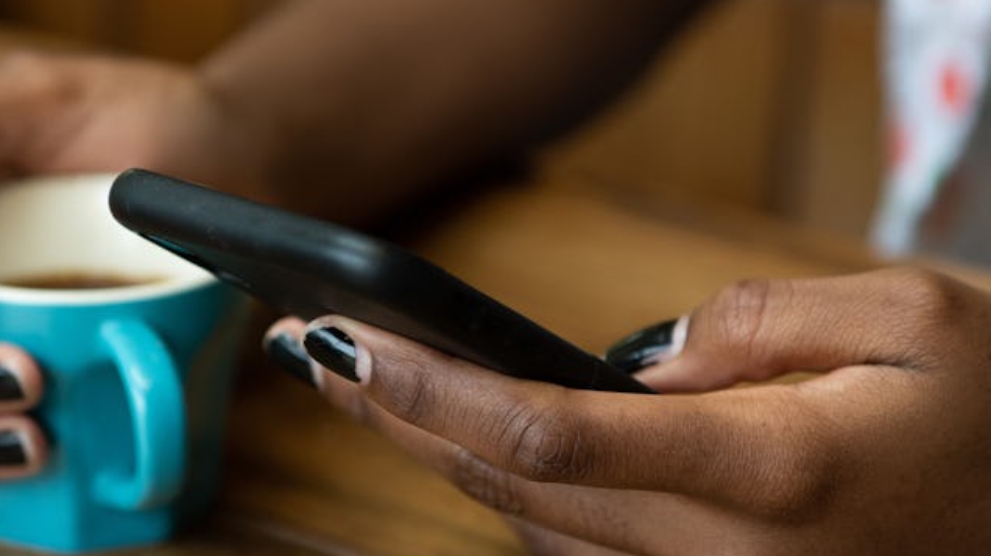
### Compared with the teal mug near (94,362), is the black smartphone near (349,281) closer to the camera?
Yep

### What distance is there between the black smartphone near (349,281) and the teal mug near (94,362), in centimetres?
13.3cm

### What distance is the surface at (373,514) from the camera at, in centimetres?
68.8cm

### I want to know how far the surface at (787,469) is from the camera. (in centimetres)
58.5cm

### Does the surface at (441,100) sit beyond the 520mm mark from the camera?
Yep

